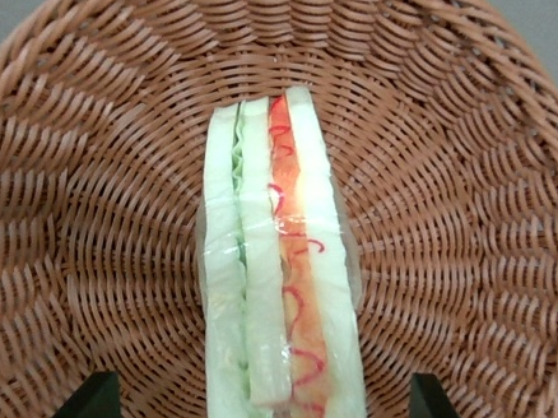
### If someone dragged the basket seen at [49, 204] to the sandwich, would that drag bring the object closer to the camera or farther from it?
closer

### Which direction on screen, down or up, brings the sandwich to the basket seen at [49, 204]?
up

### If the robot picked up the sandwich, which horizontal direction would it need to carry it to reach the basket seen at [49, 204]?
left

